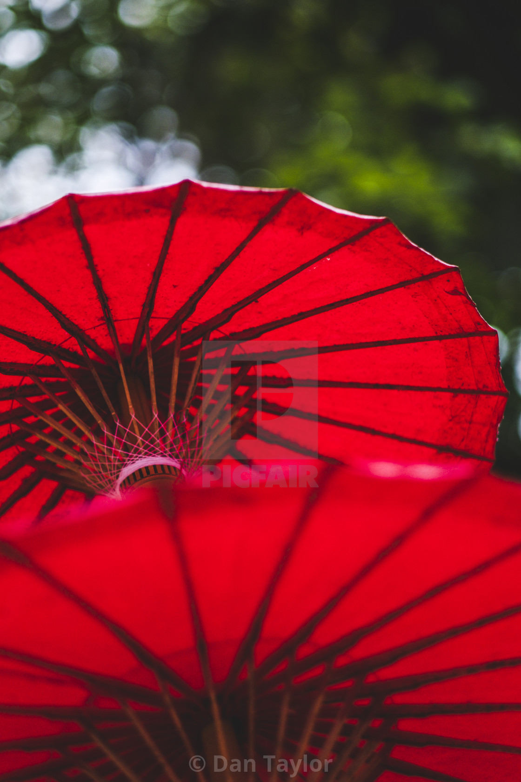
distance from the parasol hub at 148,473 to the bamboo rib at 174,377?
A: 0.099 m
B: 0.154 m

A: 0.099 m

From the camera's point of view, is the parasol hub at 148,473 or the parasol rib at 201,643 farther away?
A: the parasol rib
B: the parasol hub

B: the parasol hub

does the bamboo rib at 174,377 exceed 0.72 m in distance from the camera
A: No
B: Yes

B: Yes

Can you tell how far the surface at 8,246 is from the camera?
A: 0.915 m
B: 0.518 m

A: 0.915 m

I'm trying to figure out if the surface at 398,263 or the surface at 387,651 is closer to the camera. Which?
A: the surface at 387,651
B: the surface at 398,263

A: the surface at 387,651

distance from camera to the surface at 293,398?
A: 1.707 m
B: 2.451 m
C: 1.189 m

C: 1.189 m

